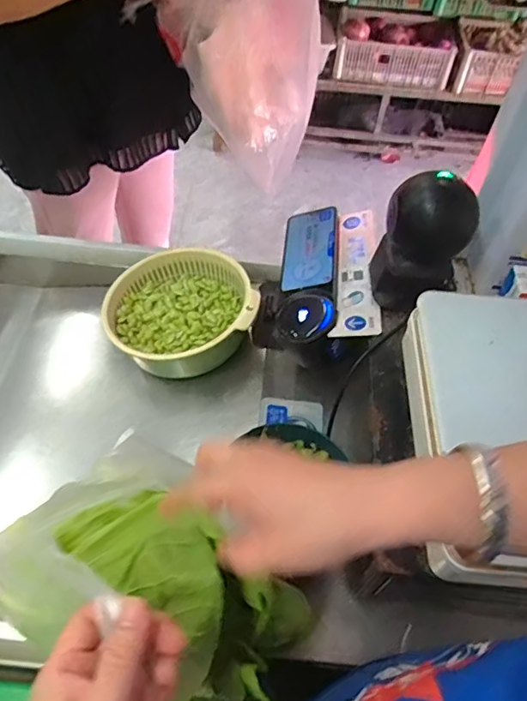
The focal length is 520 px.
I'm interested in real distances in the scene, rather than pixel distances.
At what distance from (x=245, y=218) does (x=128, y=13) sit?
4.980ft

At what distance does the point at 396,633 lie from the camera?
1.703ft

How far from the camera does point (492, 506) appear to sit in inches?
10.56

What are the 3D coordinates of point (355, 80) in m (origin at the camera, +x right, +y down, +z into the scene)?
(0.434, -1.273, 2.438)

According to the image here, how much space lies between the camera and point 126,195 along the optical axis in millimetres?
1333

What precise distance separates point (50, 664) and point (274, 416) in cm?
41.9

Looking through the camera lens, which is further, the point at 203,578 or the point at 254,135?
the point at 254,135

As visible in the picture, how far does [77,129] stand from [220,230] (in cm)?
138.8

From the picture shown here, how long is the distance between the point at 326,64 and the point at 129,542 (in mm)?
2532

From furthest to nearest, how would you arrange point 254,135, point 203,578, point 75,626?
point 254,135 → point 203,578 → point 75,626

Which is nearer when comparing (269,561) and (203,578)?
(269,561)

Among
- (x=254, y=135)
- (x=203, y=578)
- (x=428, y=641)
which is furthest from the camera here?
(x=254, y=135)

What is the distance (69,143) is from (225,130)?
0.281 metres

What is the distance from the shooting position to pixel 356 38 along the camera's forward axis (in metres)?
2.340

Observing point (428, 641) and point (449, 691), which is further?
point (428, 641)

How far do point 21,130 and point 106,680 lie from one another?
3.165 ft

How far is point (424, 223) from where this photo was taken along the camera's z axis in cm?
56.1

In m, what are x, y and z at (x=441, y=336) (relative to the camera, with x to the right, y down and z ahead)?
(0.193, -0.015, 0.562)

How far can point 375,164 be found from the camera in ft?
9.054

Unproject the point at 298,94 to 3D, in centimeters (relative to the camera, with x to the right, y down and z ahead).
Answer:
(6.4, -47.1, 95.3)

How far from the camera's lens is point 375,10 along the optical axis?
2.225 meters

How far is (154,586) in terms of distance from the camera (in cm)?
36.6

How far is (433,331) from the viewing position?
563 mm
